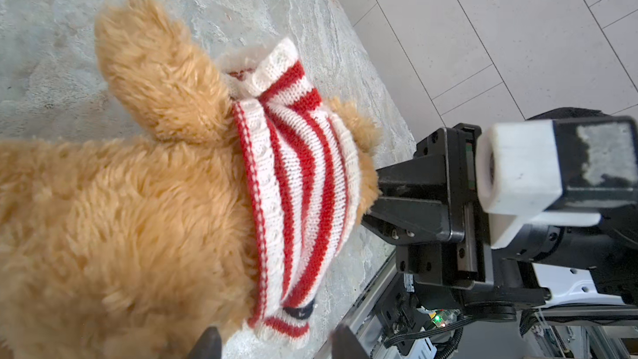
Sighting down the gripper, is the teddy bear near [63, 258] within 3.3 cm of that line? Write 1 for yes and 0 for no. 0
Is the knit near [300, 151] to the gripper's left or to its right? right
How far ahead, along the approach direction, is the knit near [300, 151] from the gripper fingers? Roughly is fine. 6 cm
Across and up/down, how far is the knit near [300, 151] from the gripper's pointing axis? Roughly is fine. 1 cm to the right / 4 cm up
